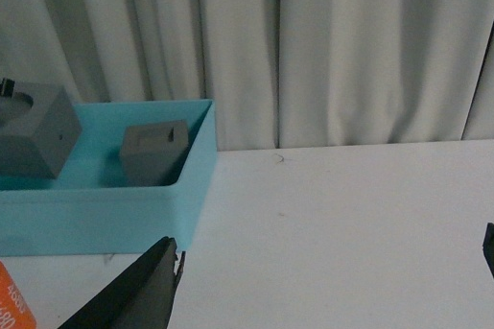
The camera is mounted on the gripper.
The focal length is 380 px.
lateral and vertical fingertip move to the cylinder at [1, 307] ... 257mm left, 214mm down.
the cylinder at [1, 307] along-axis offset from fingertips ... 144mm.
